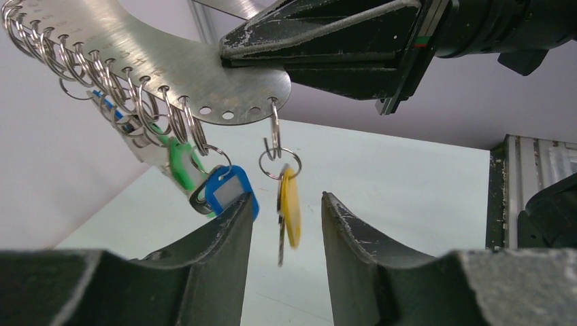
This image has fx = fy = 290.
How much farther from the viewer is pixel (328, 191) than pixel (353, 218)? [mm] A rough figure will do.
457 mm
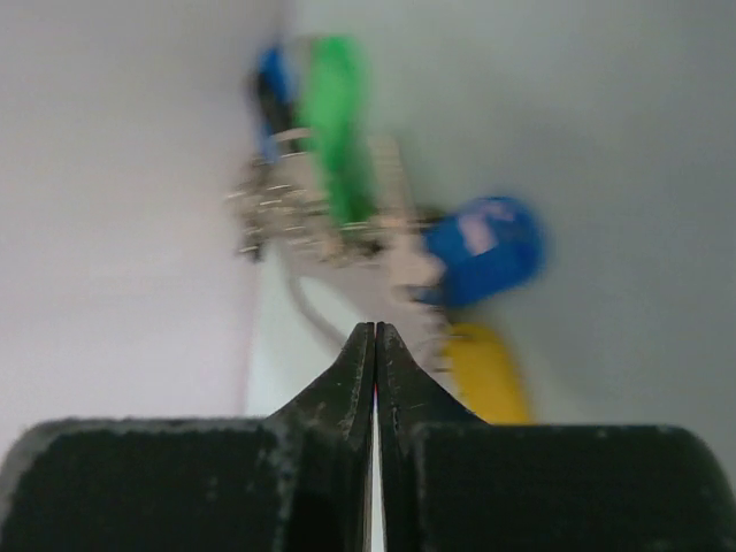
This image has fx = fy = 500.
How much farther from the viewer is pixel (173, 257) than pixel (413, 395)? [mm] A rough figure will do.
175 mm
